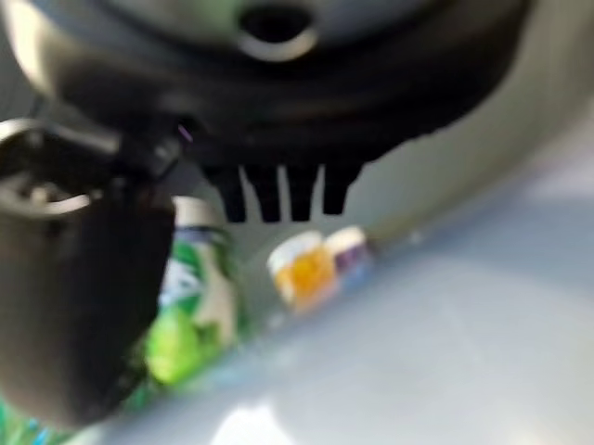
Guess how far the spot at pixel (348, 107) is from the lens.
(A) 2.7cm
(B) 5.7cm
(B) 5.7cm
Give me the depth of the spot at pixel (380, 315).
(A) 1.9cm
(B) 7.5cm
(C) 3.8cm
(B) 7.5cm
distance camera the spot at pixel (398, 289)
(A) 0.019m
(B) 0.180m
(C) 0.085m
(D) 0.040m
(C) 0.085m
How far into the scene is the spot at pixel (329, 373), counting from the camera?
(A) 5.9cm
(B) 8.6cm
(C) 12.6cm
(A) 5.9cm
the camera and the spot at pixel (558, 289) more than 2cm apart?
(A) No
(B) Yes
(B) Yes
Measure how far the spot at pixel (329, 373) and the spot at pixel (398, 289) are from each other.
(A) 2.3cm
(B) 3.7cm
(B) 3.7cm
